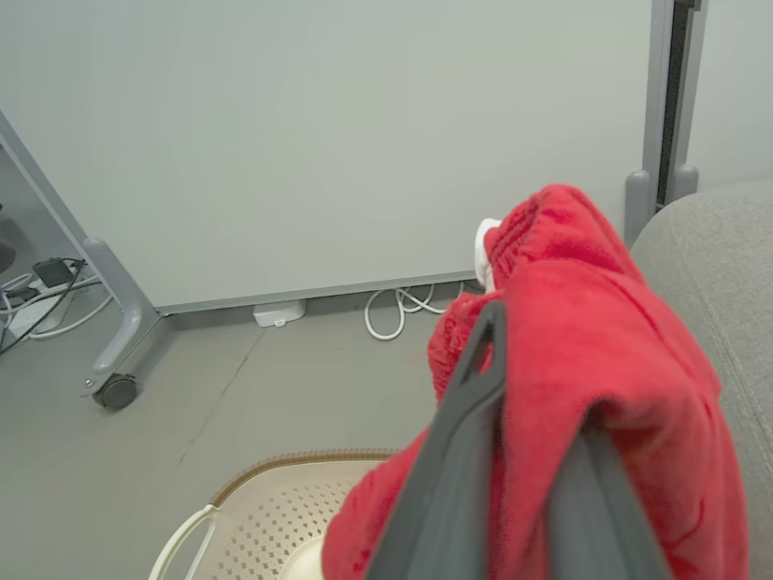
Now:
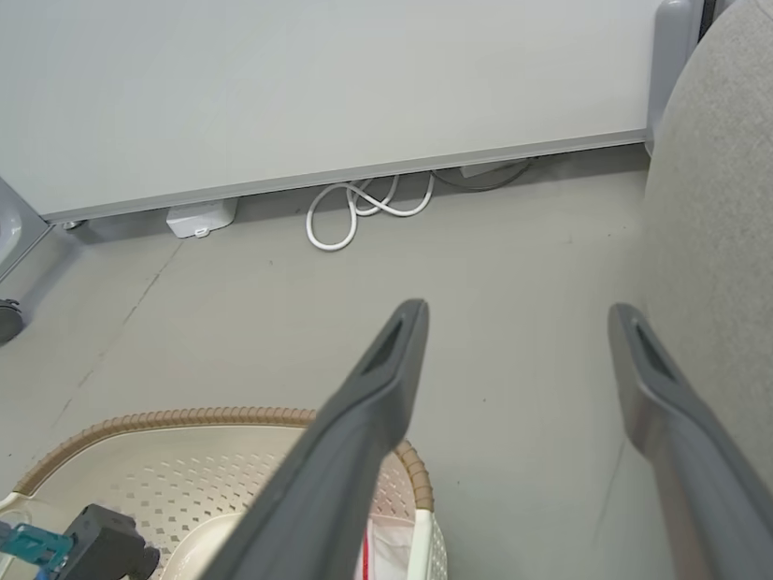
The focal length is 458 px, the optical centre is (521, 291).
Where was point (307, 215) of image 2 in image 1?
[364, 311]
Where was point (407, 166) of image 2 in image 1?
[444, 277]
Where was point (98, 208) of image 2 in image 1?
[203, 303]
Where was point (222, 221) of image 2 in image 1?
[297, 314]
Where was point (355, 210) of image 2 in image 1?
[403, 307]
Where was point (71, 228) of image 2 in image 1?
[166, 316]
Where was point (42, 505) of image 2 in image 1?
[223, 515]
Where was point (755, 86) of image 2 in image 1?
[661, 273]
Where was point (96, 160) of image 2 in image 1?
[211, 269]
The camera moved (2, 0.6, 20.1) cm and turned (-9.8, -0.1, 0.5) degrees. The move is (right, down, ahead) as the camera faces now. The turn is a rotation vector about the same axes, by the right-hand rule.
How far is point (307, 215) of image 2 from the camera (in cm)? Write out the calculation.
Same point in image 1: (364, 311)
Lens distortion: small
With the camera's turn undone = (364, 311) rotated by (9.8, 0.1, -0.5) degrees = (364, 234)
Shift in x = 364 - 307 = 57 px
Pixels from centre = 364 - 521 = -157 px
Depth = (focal length × move right - pixels from centre × move ahead) / shift = (458 × 2 - (-157) × 20.1) / 57 = (916 - (-3155.7)) / 57 = 4071.7 / 57 = 71.4 cm
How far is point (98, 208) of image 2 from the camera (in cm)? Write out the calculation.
Same point in image 1: (203, 303)
Lens distortion: too large to triangulate
Estimated depth ≈ 66.6 cm
